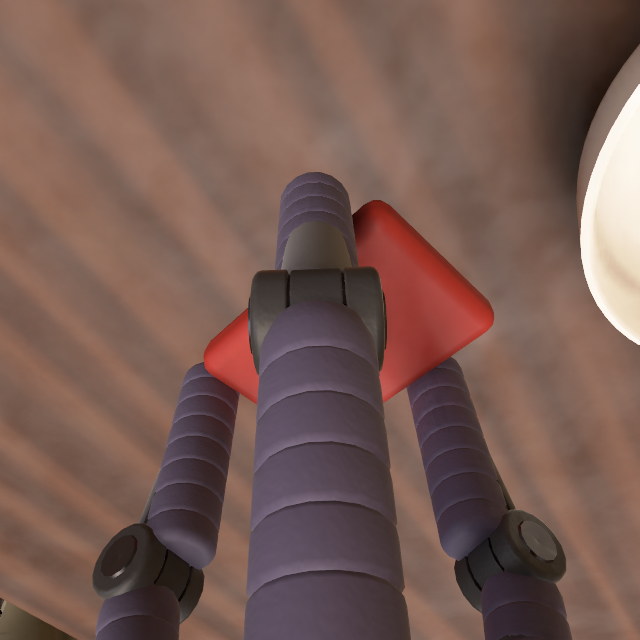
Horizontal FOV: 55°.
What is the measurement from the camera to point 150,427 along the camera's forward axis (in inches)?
12.81

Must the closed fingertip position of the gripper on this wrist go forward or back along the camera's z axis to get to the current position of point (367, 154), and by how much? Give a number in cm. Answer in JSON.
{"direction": "forward", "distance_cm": 10.5}

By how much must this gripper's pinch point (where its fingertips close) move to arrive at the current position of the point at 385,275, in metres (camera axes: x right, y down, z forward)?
(0.013, -0.017, -0.010)

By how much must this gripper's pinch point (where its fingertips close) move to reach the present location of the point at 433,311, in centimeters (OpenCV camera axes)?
(2.3, -1.0, -0.5)

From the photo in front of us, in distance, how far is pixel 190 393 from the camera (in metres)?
0.139

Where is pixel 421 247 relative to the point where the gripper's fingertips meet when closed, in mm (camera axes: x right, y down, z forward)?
(20, -22, -12)

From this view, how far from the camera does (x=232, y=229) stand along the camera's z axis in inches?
10.07

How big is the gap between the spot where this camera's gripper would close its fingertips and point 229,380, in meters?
0.022

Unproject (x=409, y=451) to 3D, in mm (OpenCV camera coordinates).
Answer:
(50, 73, 342)

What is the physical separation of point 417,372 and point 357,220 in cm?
3.9

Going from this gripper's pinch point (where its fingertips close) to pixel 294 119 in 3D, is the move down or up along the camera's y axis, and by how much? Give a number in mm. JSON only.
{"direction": "up", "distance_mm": 83}

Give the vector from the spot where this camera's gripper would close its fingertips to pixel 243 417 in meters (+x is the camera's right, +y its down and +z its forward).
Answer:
(-0.040, 0.043, 0.190)

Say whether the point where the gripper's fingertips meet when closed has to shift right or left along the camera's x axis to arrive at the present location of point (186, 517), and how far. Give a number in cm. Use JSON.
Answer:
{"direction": "left", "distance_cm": 2.5}

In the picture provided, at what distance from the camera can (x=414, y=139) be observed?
0.235 m

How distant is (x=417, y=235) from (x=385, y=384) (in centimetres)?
3.7

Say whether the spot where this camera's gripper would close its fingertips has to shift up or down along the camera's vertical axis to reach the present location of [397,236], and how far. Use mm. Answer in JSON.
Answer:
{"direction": "up", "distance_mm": 24}

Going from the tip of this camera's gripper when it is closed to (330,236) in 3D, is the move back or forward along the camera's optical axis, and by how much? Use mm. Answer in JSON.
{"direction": "back", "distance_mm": 38}

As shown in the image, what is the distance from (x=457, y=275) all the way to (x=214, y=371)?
5.7 cm

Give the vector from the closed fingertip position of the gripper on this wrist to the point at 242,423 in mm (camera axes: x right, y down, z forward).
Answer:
(-41, 47, 193)

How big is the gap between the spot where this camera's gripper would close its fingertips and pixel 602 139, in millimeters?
116
